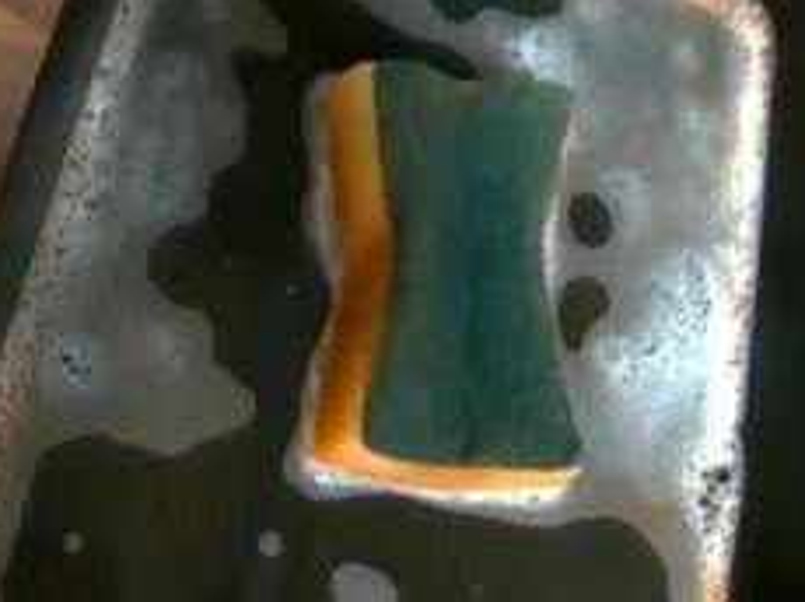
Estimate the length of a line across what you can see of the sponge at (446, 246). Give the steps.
Real span ≈ 8.9 cm
Endpoints: (446, 78), (446, 488)
Span in the image = 488 - 78 = 410 px
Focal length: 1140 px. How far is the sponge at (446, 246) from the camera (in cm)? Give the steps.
Depth = focal length × real span / span in the image = 1140 × 8.9 / 410 = 24.7 cm
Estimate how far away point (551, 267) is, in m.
0.275
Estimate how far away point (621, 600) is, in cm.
25.2
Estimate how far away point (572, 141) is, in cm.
28.9
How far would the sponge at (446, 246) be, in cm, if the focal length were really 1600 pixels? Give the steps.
Depth = focal length × real span / span in the image = 1600 × 8.9 / 410 = 34.7 cm
